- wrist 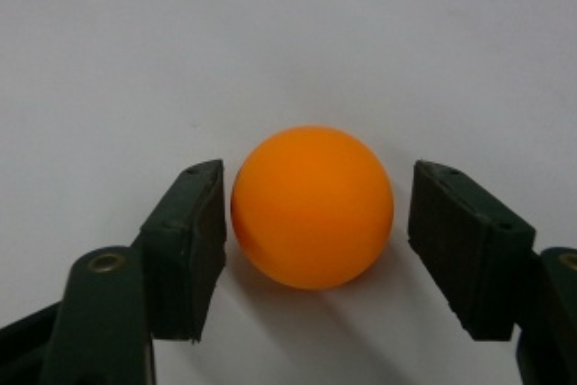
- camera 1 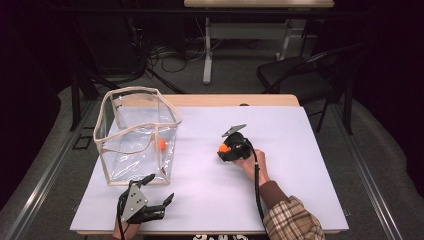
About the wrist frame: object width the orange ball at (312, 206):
34 millimeters
